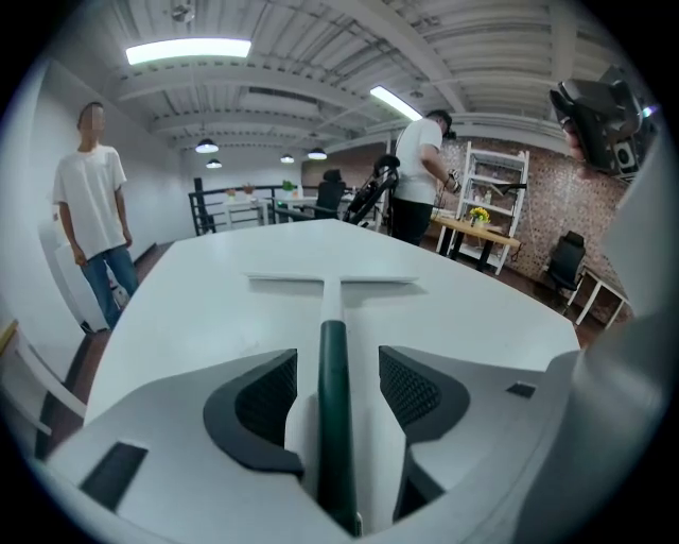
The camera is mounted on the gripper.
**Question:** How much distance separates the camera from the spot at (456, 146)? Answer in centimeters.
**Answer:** It's 256.2 centimeters away.

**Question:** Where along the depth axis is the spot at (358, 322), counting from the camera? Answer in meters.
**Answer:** It's about 0.168 meters away.

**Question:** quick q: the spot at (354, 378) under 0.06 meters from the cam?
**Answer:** No

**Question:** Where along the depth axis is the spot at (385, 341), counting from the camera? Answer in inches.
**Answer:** Looks like 5.7 inches.

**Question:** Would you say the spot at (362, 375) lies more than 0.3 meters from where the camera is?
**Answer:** No

